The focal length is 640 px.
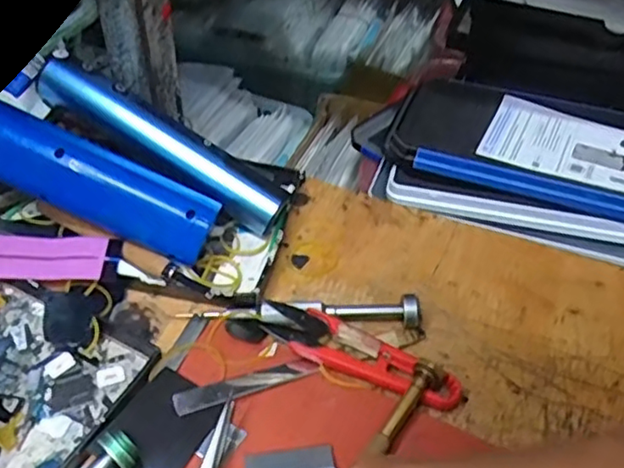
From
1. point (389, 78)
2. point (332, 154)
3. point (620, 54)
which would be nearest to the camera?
point (620, 54)

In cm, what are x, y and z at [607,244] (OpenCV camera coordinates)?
(18.2, 0.7, 39.8)

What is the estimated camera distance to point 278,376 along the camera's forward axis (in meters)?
0.307

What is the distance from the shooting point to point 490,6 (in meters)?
0.420

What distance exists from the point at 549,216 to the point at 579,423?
0.142 meters

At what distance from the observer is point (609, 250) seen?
1.311ft

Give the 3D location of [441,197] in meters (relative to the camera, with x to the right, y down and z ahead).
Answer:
(0.082, -0.023, 0.408)

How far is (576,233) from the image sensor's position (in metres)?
0.399

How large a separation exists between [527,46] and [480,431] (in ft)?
0.865

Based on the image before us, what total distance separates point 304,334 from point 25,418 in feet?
0.432

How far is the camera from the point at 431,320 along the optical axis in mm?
338

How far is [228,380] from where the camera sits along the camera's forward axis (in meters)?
0.301

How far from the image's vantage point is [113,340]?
31.5 cm

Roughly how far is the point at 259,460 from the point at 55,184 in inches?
6.63

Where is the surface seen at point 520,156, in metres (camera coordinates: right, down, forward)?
(0.132, -0.049, 0.410)

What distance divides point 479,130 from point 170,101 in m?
0.198

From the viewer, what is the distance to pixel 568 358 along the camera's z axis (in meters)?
0.323

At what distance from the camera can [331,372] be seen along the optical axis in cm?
30.6

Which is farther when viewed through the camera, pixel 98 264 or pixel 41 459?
pixel 98 264

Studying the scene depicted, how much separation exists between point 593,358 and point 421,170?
0.503 ft

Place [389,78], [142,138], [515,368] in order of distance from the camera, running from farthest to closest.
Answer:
[389,78], [142,138], [515,368]

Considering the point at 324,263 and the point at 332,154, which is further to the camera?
the point at 332,154

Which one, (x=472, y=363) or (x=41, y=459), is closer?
(x=41, y=459)
